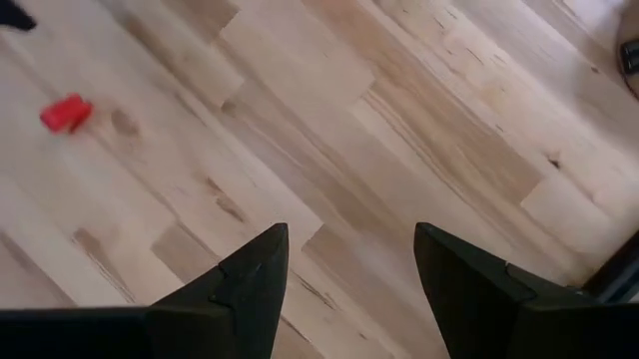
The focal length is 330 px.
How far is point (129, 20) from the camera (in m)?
0.30
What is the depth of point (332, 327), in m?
0.29
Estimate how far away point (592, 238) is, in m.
0.28
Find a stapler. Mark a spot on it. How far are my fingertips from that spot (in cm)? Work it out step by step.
Where the fingertips would meet: at (356, 234), depth ≈ 10.9 cm
Stapler: at (66, 112), depth ≈ 28.6 cm
Forward = object depth - fingertip depth = 28.6 - 10.9 = 17.7 cm
Right of the fingertips ≈ -24.2 cm
Down from the fingertips ≈ -7.9 cm
Distance = √(forward² + right² + down²) = √(17.7² + (-24.2)² + (-7.9)²) = 31.0 cm
